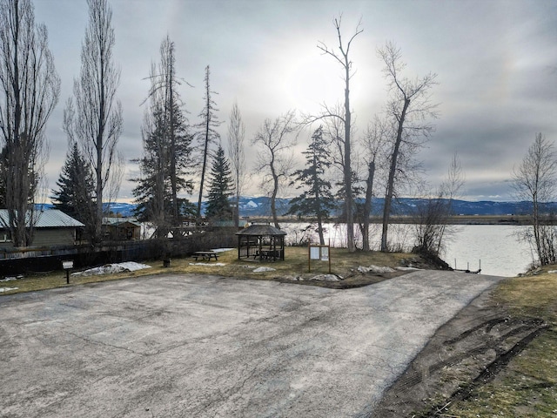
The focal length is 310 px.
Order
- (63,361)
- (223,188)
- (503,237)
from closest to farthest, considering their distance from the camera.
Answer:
(63,361)
(223,188)
(503,237)

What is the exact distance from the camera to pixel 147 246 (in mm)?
17812

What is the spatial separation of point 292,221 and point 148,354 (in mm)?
27201

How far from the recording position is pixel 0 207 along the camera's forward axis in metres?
28.5

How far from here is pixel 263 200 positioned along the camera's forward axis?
30812 mm

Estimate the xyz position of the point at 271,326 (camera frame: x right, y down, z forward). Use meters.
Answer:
(-0.15, 2.31, 6.17)

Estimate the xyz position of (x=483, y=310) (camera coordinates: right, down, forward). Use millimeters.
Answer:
(4754, 2352, 7238)

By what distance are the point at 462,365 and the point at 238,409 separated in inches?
124

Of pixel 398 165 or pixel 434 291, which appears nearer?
pixel 434 291

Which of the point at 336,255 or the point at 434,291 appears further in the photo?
the point at 336,255

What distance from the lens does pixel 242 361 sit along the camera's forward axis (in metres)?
4.48

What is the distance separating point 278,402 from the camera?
3410 mm

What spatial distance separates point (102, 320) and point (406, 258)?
1573 cm

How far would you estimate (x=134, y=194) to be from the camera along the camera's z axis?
105 ft

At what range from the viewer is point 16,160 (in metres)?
15.1

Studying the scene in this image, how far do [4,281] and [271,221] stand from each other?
22.2 meters

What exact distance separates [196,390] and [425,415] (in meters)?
2.50

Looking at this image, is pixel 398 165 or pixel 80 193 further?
pixel 398 165

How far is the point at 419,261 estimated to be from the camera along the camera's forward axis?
17750 millimetres

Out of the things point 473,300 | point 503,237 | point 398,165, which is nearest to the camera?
point 473,300

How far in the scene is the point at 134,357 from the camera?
4.66m

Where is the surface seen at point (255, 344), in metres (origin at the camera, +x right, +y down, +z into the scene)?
(-0.38, 2.25, 5.18)

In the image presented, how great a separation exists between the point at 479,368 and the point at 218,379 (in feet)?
11.4
